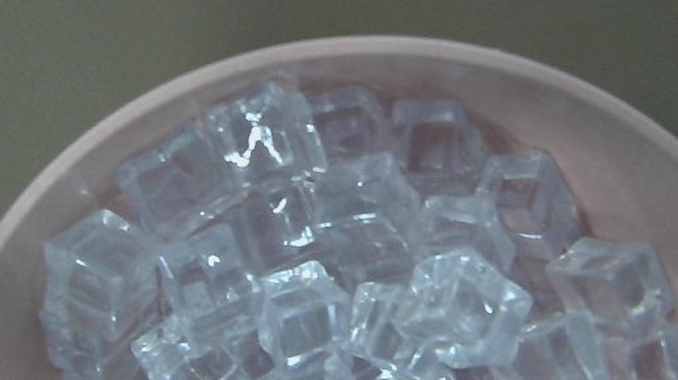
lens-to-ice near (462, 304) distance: 159 mm
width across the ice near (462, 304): 34 mm
